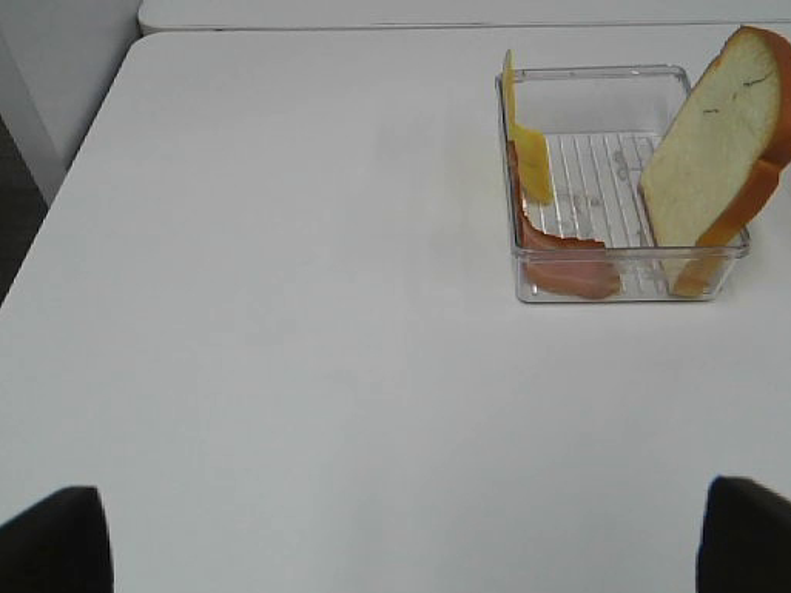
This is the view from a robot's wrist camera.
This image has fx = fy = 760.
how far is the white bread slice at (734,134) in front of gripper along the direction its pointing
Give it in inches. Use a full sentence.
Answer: Moving straight along its axis, the tool tip reaches the level of the white bread slice at (734,134) after 12.9 inches.
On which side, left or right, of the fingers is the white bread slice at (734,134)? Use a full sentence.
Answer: Aligning the TCP with the white bread slice at (734,134) requires a shift to the right.
